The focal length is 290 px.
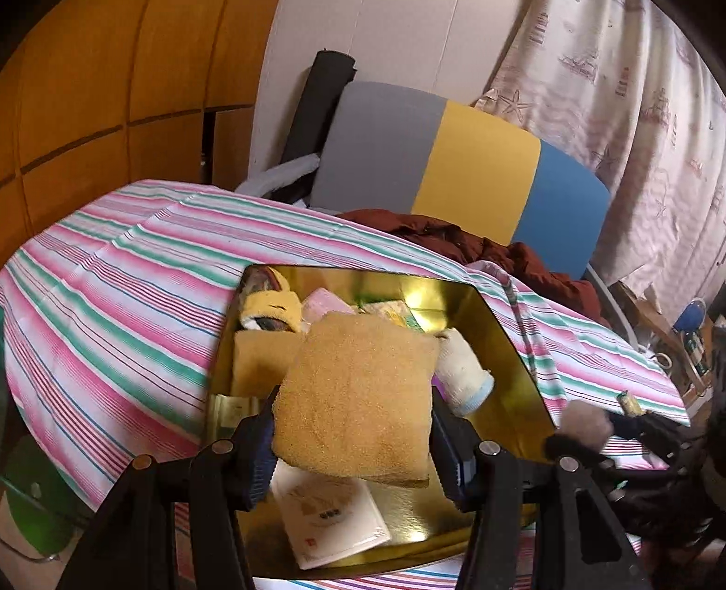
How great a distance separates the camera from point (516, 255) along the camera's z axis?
797 millimetres

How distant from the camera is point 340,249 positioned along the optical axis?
0.44m

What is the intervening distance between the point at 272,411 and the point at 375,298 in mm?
249

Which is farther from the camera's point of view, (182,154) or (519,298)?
(182,154)

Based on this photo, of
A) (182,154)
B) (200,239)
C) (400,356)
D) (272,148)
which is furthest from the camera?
(272,148)

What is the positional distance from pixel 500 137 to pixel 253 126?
1.14m

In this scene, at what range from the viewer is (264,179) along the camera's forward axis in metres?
0.69

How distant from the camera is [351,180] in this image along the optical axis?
97.8 cm

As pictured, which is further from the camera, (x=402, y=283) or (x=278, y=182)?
(x=278, y=182)

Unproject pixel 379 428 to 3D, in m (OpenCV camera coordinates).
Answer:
(0.006, 0.046, 0.091)

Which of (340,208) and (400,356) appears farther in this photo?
(340,208)

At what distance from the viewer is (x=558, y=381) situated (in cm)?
30.3

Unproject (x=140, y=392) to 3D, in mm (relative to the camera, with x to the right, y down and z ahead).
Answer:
(-196, 82, 185)

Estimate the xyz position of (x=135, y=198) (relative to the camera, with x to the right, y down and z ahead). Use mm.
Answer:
(-508, -229, 468)

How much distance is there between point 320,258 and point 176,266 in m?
0.21

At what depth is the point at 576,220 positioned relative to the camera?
845 millimetres

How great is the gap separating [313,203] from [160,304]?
0.85 meters

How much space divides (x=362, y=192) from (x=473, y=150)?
429mm

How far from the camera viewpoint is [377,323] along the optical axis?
0.13 meters

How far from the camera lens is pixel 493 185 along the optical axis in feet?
2.86

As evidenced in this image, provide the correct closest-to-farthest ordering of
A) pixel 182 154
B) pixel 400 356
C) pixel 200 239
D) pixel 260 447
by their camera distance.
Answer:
pixel 260 447 < pixel 400 356 < pixel 200 239 < pixel 182 154

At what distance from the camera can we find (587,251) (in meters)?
0.87

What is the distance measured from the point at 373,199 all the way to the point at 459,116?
45.0 centimetres
